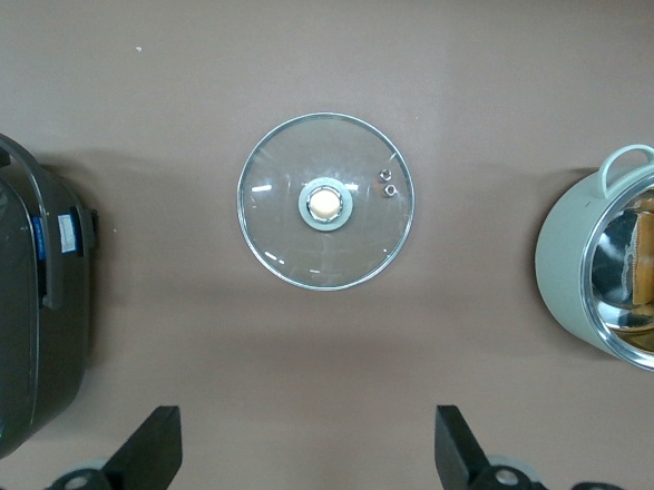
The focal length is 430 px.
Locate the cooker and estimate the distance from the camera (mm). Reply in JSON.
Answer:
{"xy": [27, 326], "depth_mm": 453}

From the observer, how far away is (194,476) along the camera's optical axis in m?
0.64

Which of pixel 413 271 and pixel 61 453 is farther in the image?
pixel 61 453

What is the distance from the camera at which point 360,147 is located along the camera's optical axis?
0.58 metres

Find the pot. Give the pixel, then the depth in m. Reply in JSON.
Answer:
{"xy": [616, 276], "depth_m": 0.543}

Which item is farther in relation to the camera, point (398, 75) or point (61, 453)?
point (61, 453)

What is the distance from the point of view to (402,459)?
0.63 metres

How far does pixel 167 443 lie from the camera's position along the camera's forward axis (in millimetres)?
139

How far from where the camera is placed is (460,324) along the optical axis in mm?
606

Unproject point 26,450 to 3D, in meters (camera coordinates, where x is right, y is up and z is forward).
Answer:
(-0.445, -0.304, 0.639)

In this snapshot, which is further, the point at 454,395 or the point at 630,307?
the point at 454,395

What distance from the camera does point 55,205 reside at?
468 millimetres

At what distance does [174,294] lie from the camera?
0.61m

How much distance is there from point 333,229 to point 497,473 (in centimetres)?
47.6

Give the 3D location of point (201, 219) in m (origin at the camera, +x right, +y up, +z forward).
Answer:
(-0.172, 0.034, 0.595)

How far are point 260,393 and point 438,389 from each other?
0.846 ft

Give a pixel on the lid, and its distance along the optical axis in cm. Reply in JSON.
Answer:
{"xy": [327, 201], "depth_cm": 54.6}

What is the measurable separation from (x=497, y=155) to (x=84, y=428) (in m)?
0.71

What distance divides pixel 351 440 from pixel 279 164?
0.41m

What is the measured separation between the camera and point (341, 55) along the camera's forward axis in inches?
22.33
